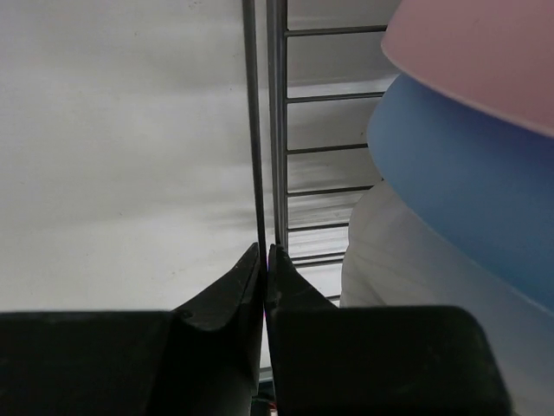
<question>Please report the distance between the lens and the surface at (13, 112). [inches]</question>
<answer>Approximately 6.7 in.</answer>
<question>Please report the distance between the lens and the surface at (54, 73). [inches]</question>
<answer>Approximately 6.3 in.</answer>
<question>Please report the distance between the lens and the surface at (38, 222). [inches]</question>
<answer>Approximately 8.7 in.</answer>
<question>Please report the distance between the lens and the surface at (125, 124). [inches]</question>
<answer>Approximately 7.2 in.</answer>
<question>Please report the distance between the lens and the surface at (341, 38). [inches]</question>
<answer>Approximately 6.6 in.</answer>
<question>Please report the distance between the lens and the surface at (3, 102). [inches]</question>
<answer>Approximately 6.5 in.</answer>
